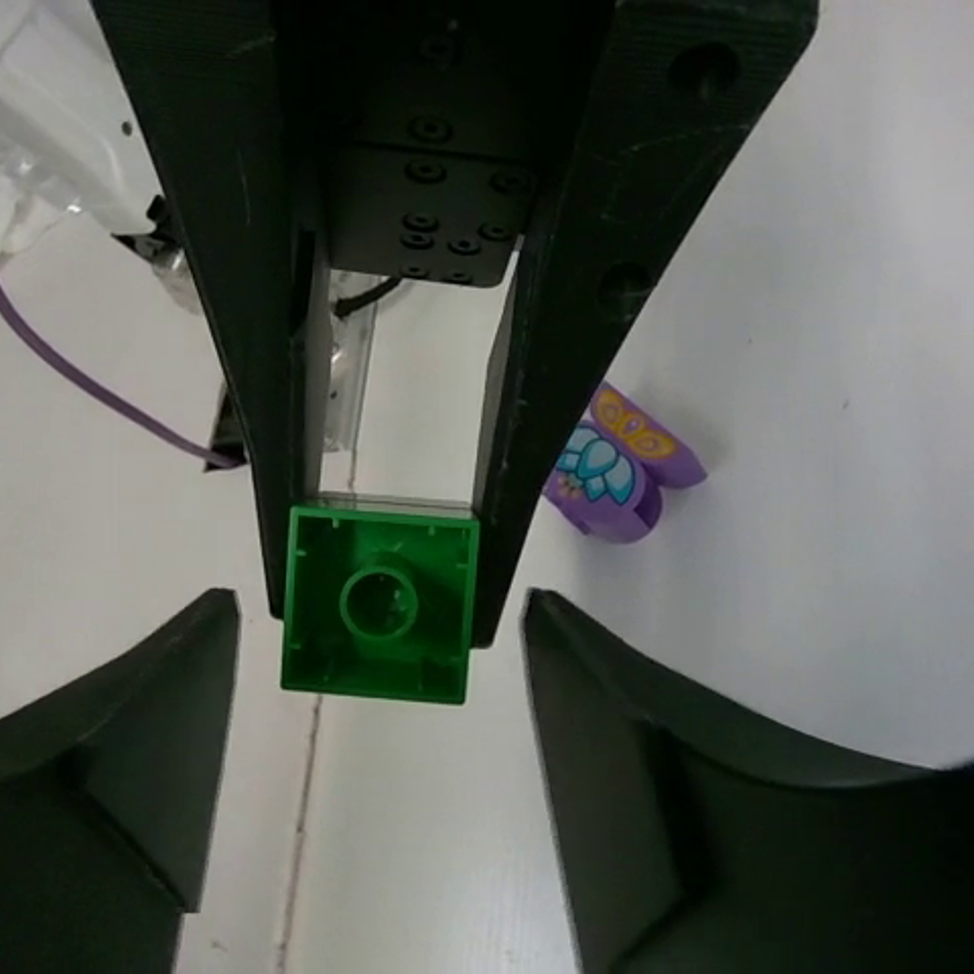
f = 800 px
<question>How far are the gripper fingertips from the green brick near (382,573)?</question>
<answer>18 millimetres.</answer>
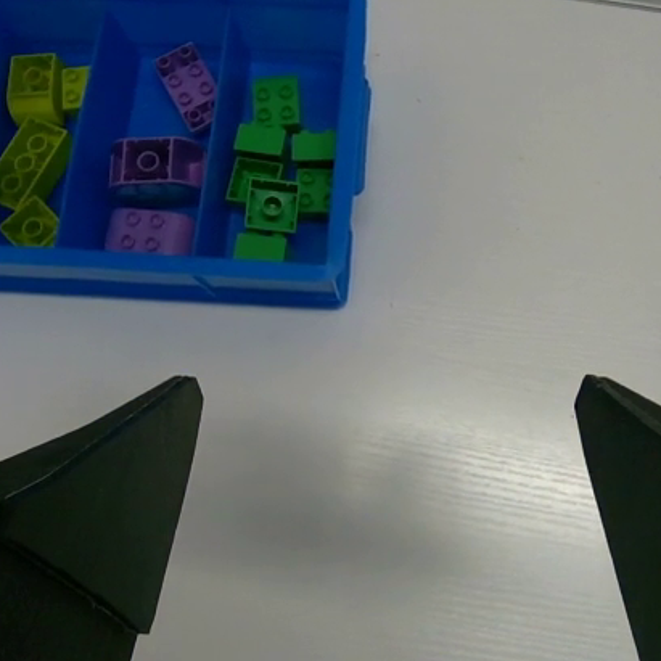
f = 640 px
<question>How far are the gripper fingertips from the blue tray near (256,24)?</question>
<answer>356 millimetres.</answer>
